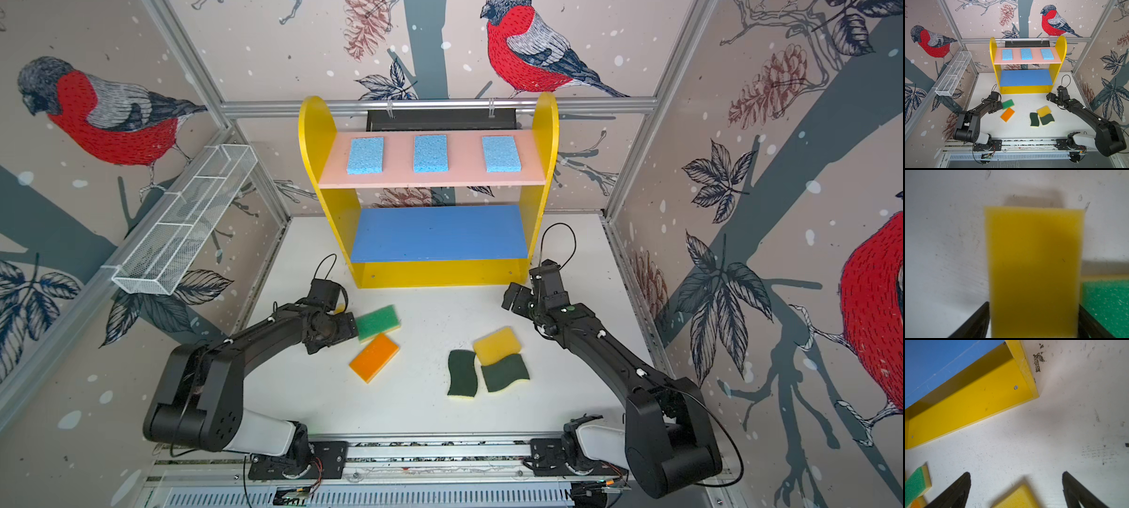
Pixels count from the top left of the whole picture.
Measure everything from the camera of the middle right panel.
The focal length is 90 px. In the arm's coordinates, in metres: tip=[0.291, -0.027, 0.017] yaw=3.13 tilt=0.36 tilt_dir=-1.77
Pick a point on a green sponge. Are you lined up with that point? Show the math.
Green sponge: pixel (1123, 306)
Where the gripper would land: (1029, 301)
Gap right in the image ≈ 0.086 m
Gap up in the image ≈ 0.004 m
Image right, in the arm's axes = (cos(yaw), sin(yaw)) = (cos(3.13), sin(3.13)) = (-1.000, 0.012)
Image up, in the arm's axes = (-sin(yaw), cos(yaw)) = (-0.012, -1.000)
Move = gap right · image right + gap up · image up = 0.086 · (-1.000, 0.012) + 0.004 · (-0.012, -1.000) = (-0.086, -0.003) m
New position = tip + move = (0.291, -0.027) + (-0.086, -0.003) = (0.205, -0.030) m
Distance to move = √((-0.086)² + (-0.003)²) = 0.086 m
Lined up (within 0.02 m)? 0.086 ≥ 0.02, so no
